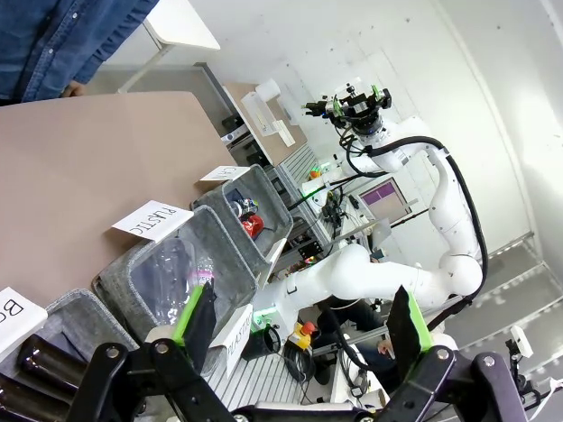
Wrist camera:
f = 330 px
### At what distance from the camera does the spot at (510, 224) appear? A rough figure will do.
320 centimetres.

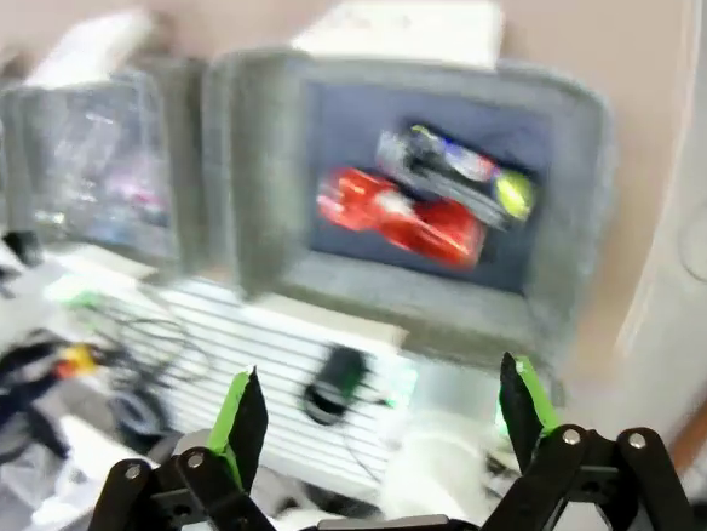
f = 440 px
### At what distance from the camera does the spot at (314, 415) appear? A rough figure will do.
62 centimetres.

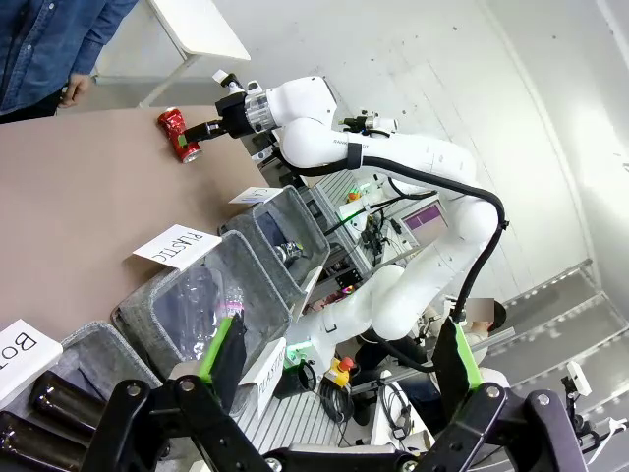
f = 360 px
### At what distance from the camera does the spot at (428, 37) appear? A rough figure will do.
280 centimetres.

